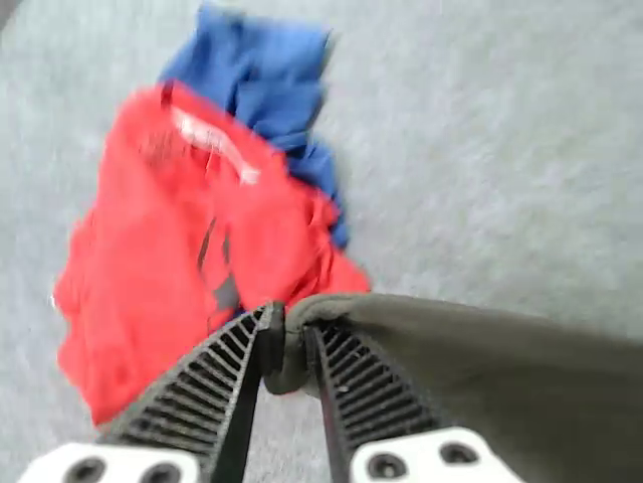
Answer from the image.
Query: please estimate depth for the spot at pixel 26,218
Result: Close to 15.5 inches.
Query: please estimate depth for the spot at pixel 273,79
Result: Close to 15.3 inches.
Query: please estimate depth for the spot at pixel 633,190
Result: Close to 13.2 inches.
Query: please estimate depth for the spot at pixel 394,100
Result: Close to 15.0 inches.
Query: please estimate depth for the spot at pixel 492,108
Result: Close to 14.4 inches.
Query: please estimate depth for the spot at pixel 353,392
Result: Close to 3.7 inches.
